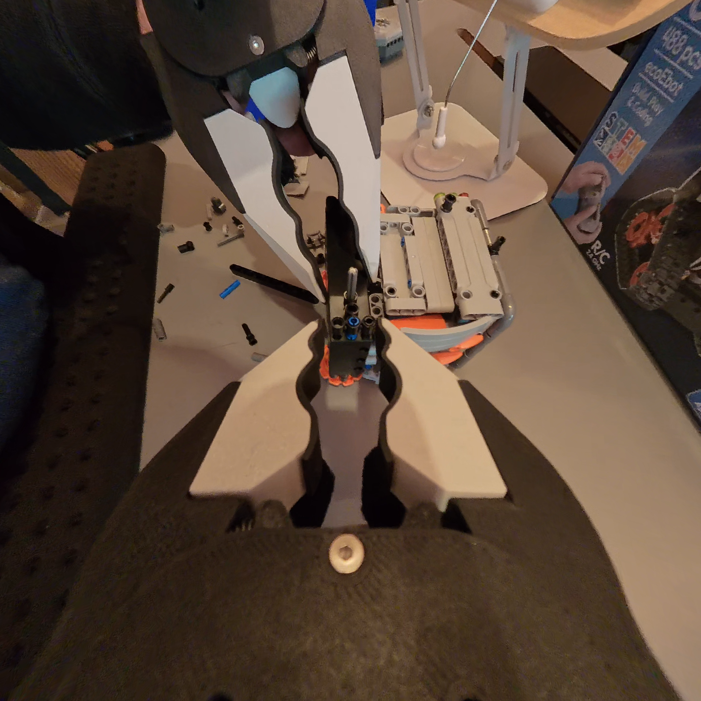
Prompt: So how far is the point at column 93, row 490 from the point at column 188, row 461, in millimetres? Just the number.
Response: 213

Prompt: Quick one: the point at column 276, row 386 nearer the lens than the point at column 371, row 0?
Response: Yes.

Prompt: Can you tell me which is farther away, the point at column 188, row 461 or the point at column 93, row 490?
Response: point at column 93, row 490

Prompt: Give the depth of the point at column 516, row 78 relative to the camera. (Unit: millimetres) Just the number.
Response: 237

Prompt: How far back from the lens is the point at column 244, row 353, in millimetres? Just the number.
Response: 269

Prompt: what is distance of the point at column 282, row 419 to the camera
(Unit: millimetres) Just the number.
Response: 80

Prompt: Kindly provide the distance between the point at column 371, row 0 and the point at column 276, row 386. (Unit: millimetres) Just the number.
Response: 577

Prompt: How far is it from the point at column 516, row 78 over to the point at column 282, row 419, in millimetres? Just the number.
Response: 324

